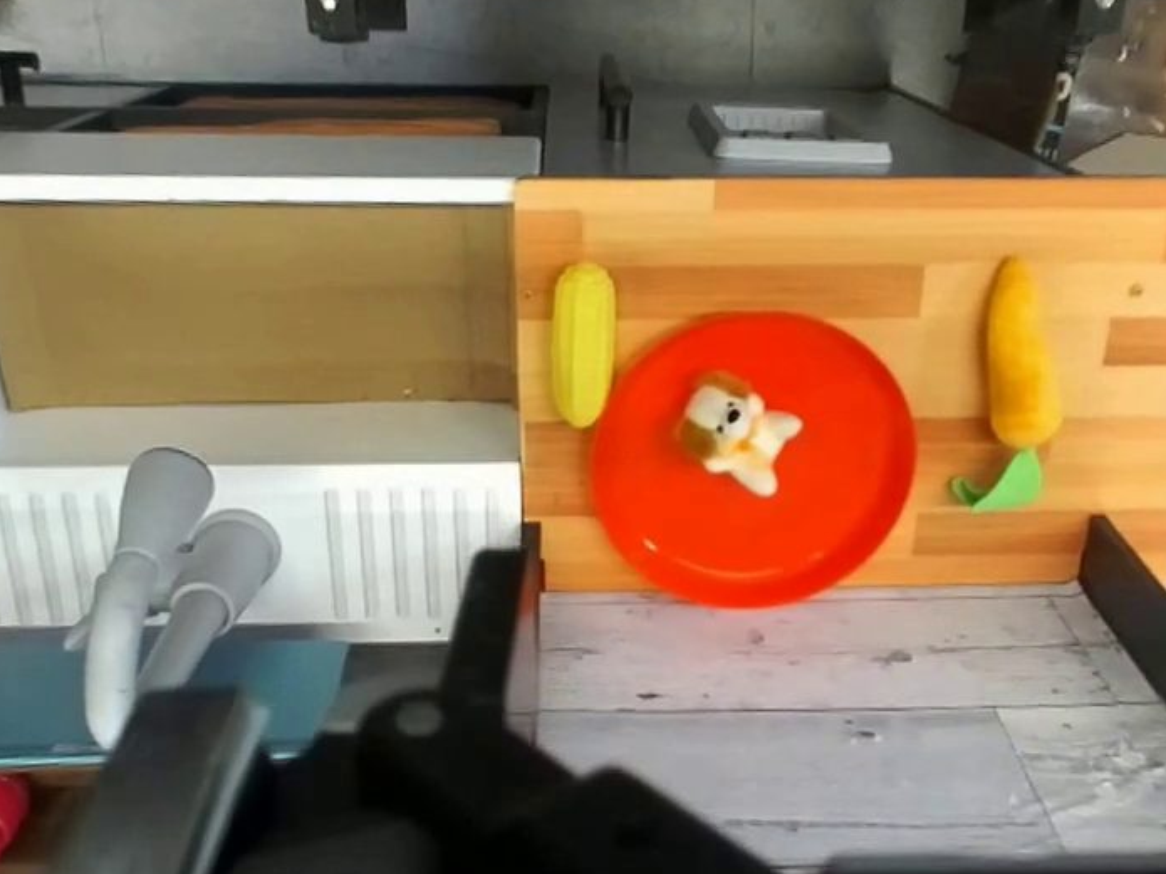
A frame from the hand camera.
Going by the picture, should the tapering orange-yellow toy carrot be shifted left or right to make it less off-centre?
left

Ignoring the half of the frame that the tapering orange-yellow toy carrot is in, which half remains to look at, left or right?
left

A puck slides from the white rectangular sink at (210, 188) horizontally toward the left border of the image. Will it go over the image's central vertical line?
no

